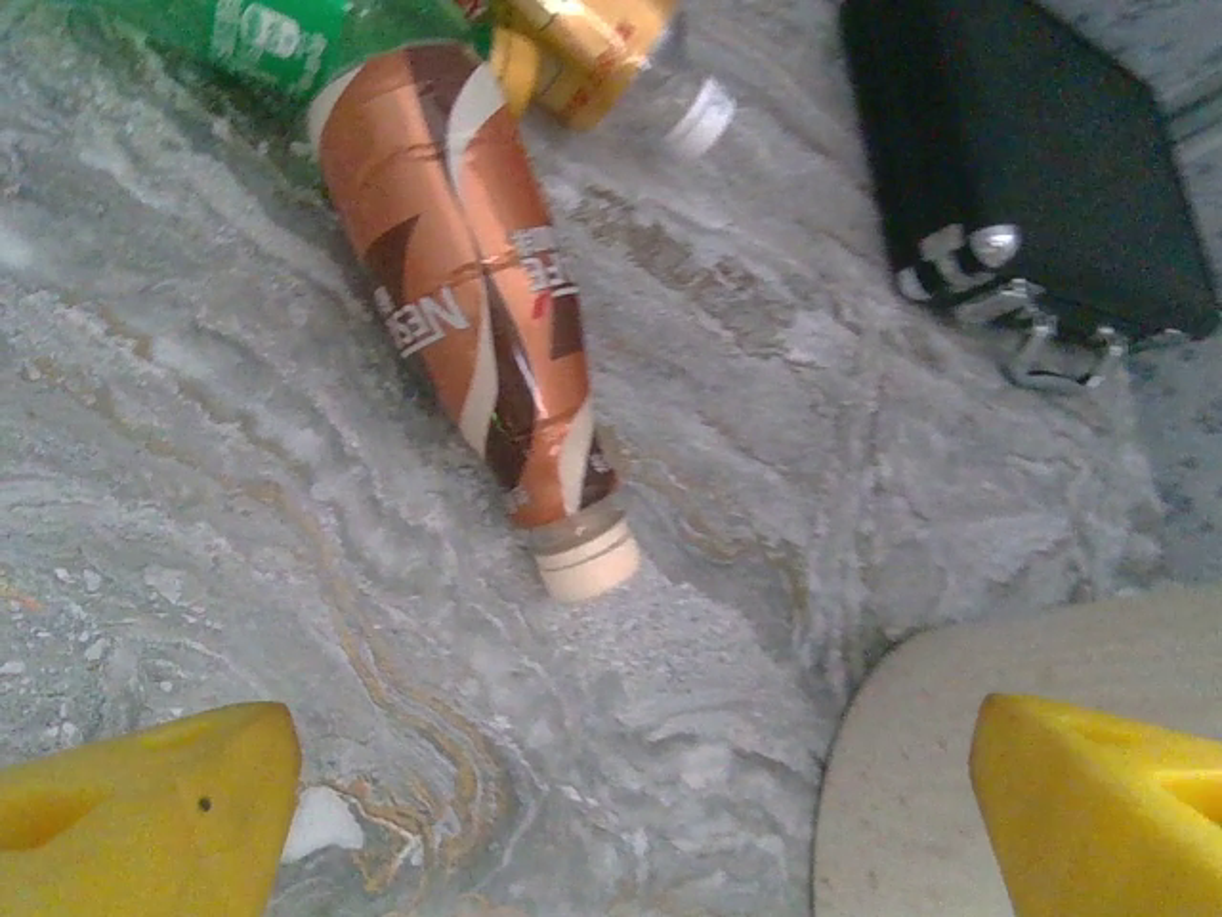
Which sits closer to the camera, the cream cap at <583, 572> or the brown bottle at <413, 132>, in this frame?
The brown bottle, I think.
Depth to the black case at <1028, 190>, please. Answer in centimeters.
38.7 cm from the camera.
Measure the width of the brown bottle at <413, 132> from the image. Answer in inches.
The brown bottle at <413, 132>: about 2.0 in.
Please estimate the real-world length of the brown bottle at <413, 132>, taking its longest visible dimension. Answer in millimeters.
Estimated 162 mm.
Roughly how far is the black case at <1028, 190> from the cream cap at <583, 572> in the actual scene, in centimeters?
It comes to 32.5 cm.
